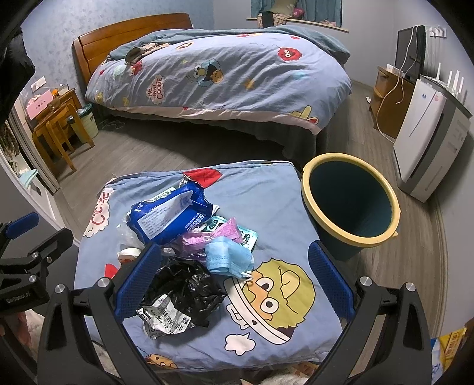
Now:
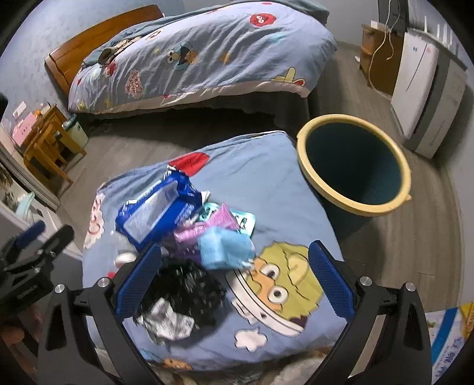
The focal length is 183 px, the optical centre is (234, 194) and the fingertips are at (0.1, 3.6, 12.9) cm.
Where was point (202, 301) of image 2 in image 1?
[203, 301]
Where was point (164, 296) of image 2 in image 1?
[167, 293]
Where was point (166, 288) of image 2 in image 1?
[171, 285]
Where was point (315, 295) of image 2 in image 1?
[303, 309]
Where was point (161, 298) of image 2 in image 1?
[164, 294]
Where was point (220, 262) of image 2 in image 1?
[224, 268]
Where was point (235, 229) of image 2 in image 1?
[239, 242]
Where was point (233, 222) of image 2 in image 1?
[238, 236]
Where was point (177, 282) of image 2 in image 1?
[183, 281]
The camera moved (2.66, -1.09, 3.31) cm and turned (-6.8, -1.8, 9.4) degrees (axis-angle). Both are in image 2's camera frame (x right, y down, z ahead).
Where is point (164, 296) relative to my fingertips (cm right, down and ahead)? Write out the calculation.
Match in image 1: (167, 293)
Lens distortion: too large to triangulate
Estimated depth ≈ 19.5 cm
Right of the camera ≈ -9.0 cm
Down from the camera ≈ 13.2 cm
From the fingertips = (right, down, depth) - fingertips = (-9.0, 13.2, 19.5) - (0.1, 3.6, 12.9) = (-9.1, 9.6, 6.6) cm
Between the fingers? no
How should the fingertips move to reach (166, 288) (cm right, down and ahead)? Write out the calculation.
Match in image 1: (171, 285)
Lens distortion: too large to triangulate
Estimated depth ≈ 20.1 cm
Right of the camera ≈ -8.8 cm
Down from the camera ≈ 12.2 cm
From the fingertips = (right, down, depth) - fingertips = (-8.8, 12.2, 20.1) - (0.1, 3.6, 12.9) = (-8.9, 8.6, 7.2) cm
Between the fingers? no
